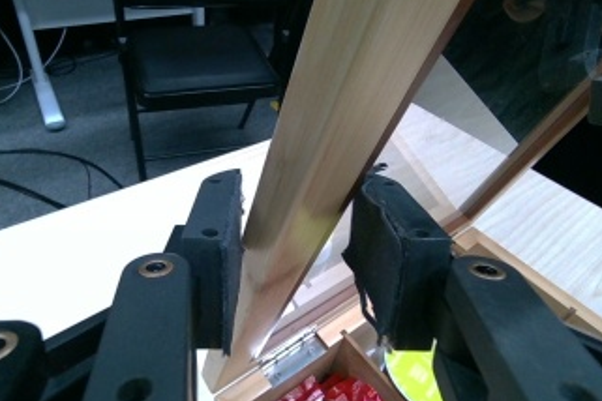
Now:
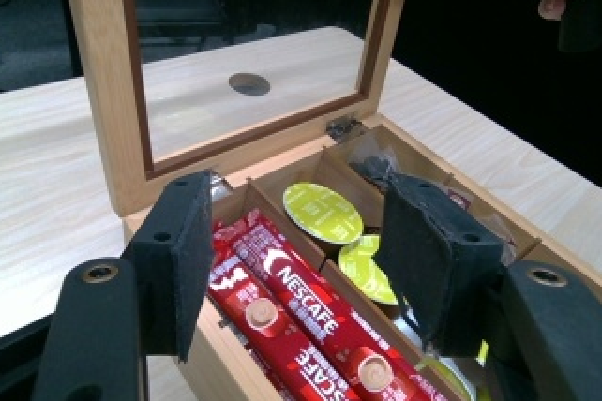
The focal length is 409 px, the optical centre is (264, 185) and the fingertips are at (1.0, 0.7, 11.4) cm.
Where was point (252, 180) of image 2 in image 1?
[347, 334]
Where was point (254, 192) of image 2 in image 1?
[349, 348]
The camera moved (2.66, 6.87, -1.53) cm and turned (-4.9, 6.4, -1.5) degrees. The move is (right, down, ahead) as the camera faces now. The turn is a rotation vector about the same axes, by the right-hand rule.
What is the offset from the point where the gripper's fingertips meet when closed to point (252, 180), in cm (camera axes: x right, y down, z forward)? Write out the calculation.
Match in image 1: (347, 334)
Lens distortion: small
Without the rotation = (347, 334) rotated by (4.9, -6.4, 1.5) degrees = (295, 295)
Parallax in y = 295 - 180 = 115 px
Pixels from centre = 295 - 185 = 110 px
Depth = (focal length * move down - pixels from centre * move ahead) / parallax = (409 * 6.87 - 110 * (-1.53)) / 115 = (2809.83 - (-168.3)) / 115 = 2978.13 / 115 = 25.9 cm
Right of the camera = (x - centre x) * depth / focal length = (252 - 264) * 25.9 / 409 = -0.8 cm
Down from the camera = (y - centre y) * depth / focal length = (180 - 185) * 25.9 / 409 = -0.3 cm
From the fingertips = (right, down, depth) - fingertips = (-0.8, -0.3, 25.9) - (1.0, 0.7, 11.4) = (-1.8, -1.0, 14.5) cm
Between the fingers? no
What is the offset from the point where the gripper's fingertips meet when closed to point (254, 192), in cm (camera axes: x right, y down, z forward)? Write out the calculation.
Match in image 1: (349, 348)
Lens distortion: small
Without the rotation = (349, 348) rotated by (4.9, -6.4, 1.5) degrees = (297, 308)
Parallax in y = 308 - 192 = 116 px
Pixels from centre = 308 - 185 = 123 px
Depth = (focal length * move down - pixels from centre * move ahead) / parallax = (409 * 6.87 - 123 * (-1.53)) / 116 = (2809.83 - (-188.19)) / 116 = 2998.02 / 116 = 25.8 cm
Right of the camera = (x - centre x) * depth / focal length = (254 - 264) * 25.8 / 409 = -0.6 cm
Down from the camera = (y - centre y) * depth / focal length = (192 - 185) * 25.8 / 409 = 0.4 cm
From the fingertips = (right, down, depth) - fingertips = (-0.6, 0.4, 25.8) - (1.0, 0.7, 11.4) = (-1.6, -0.3, 14.4) cm
Between the fingers? no
